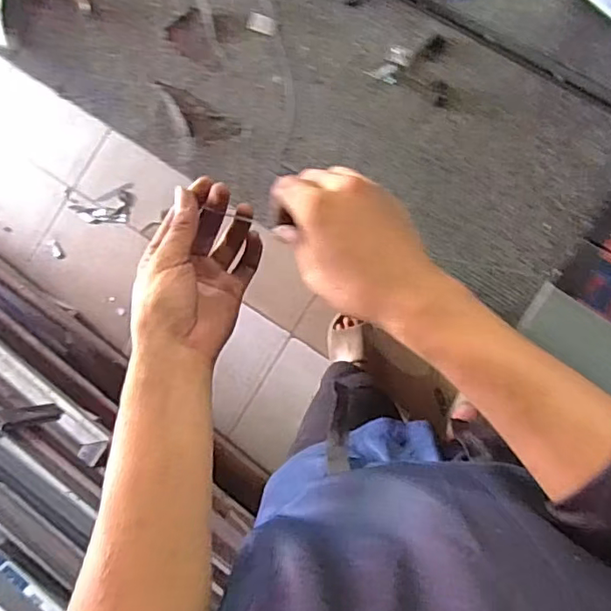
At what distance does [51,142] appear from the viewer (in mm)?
1832

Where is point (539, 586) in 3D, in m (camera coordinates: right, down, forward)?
(0.117, 0.138, 0.274)

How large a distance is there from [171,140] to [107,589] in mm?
383

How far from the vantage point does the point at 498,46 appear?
1.548 ft

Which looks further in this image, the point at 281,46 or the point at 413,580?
the point at 281,46

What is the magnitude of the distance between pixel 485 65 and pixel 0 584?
884mm

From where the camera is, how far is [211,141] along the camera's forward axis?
1.782 ft

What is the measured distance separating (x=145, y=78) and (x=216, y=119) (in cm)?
8.8

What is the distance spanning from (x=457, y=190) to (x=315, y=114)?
0.155 m

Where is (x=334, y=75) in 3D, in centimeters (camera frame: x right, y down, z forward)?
(2.8, -22.1, 51.0)

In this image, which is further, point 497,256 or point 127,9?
point 127,9

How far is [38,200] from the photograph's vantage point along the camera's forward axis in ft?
5.903

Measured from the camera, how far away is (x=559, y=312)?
1.504ft

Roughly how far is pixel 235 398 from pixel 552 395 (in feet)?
4.375

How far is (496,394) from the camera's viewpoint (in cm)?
33.9

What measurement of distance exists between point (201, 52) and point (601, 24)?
1.240 feet

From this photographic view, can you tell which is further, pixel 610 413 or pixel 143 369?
pixel 143 369

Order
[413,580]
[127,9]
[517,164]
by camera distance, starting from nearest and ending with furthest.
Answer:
[413,580], [517,164], [127,9]

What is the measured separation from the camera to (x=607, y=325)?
1.456ft

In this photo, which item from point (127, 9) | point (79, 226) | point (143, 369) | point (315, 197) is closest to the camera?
point (315, 197)

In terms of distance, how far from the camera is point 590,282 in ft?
1.458

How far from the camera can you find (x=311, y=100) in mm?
518

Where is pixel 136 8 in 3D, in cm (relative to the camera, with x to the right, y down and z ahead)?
(-16.9, -30.2, 55.4)
